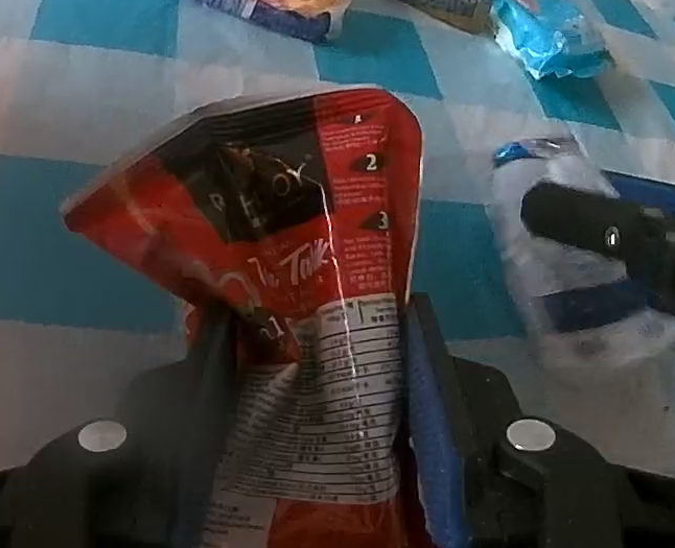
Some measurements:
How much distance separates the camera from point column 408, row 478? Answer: Around 0.110 meters.
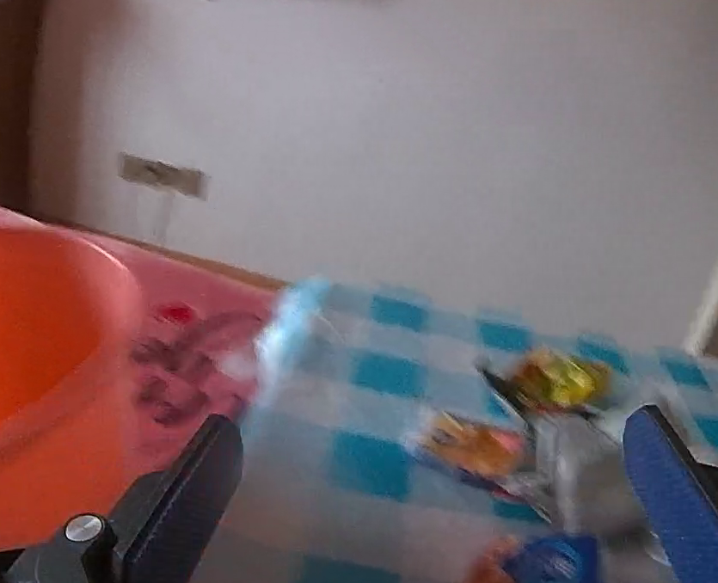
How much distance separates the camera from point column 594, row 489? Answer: Around 0.284 meters.
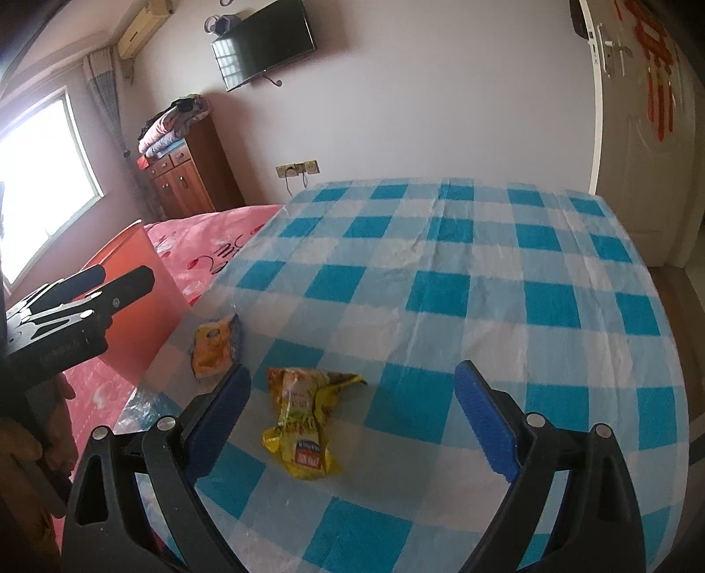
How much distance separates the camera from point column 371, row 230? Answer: Around 0.357 meters.
